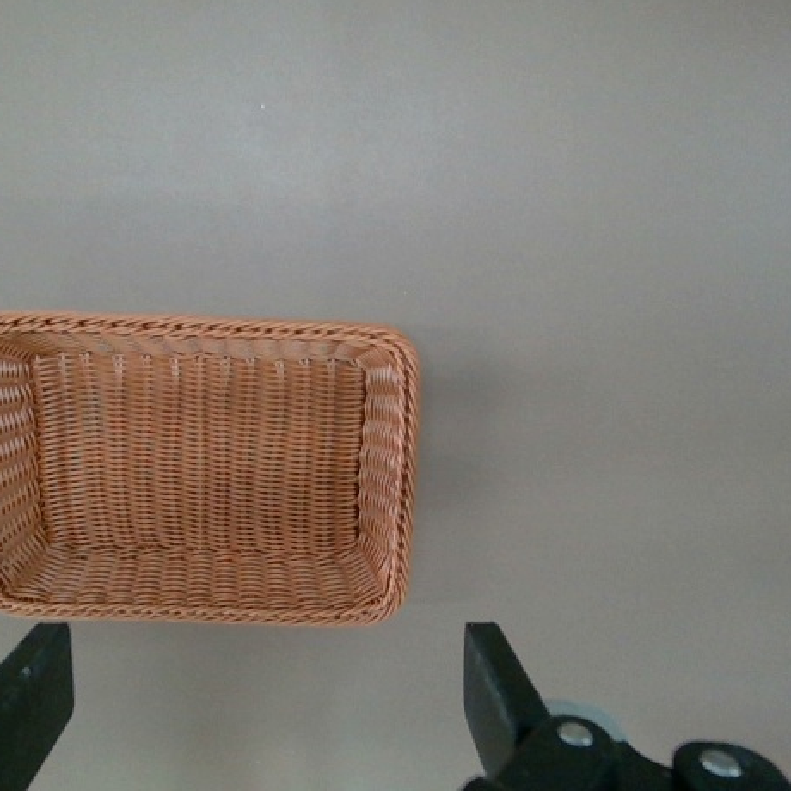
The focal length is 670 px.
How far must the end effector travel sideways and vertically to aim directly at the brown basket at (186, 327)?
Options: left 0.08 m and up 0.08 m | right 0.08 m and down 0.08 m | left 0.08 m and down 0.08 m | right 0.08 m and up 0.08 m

left 0.08 m and up 0.08 m

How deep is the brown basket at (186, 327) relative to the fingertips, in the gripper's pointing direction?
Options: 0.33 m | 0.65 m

0.33 m

